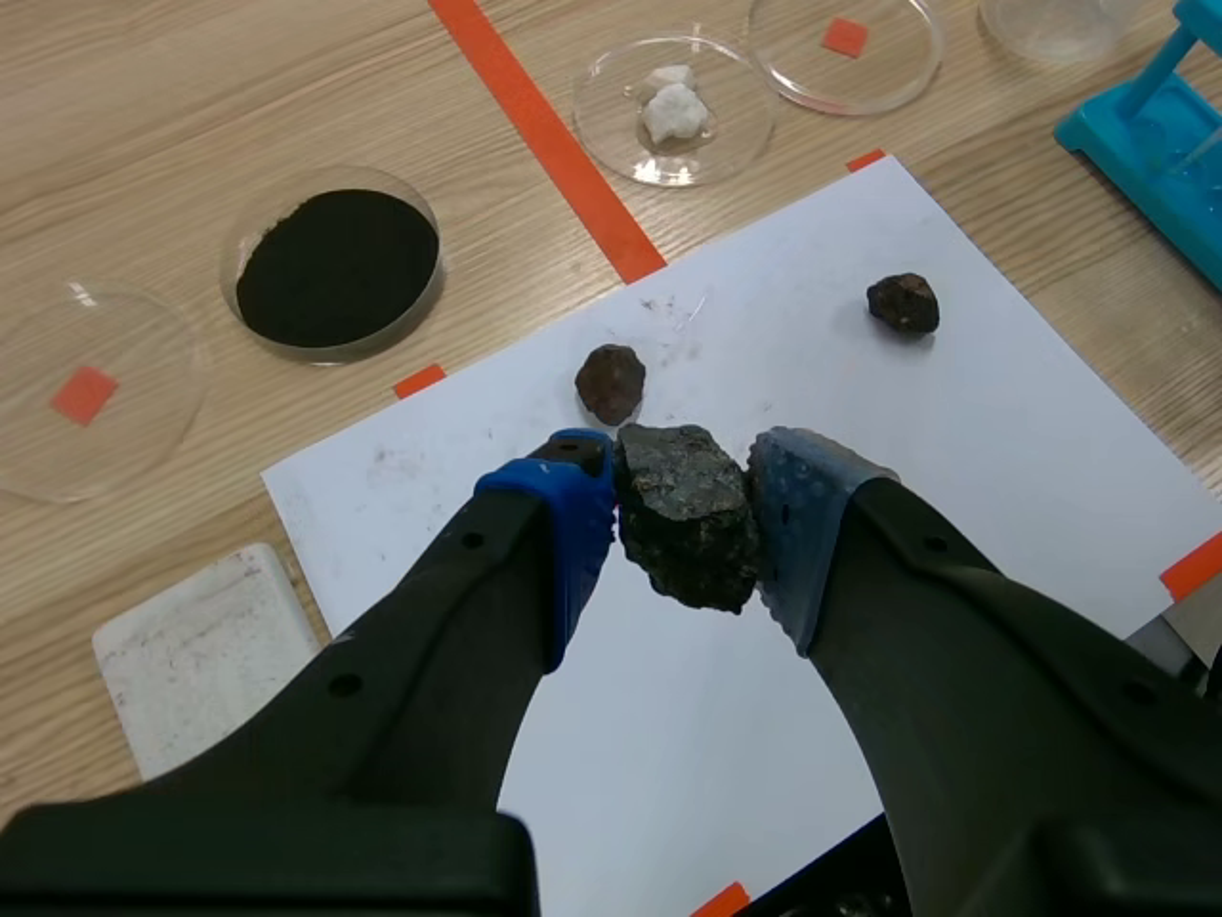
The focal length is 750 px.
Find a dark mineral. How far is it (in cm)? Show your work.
Position in the image: (688, 537)
Endpoints: (686, 425), (686, 604)
Size in pixels = 604 - 425 = 179 px
True size ~ 3.4 cm
Depth = focal length * true size / size in pixels = 750 * 3.4 / 179 = 14.2 cm
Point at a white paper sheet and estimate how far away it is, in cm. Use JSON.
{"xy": [955, 497], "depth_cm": 27.1}
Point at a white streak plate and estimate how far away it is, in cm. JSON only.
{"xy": [201, 660], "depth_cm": 23.6}
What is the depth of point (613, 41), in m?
0.353
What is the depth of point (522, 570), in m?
0.106
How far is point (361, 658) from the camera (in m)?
0.080
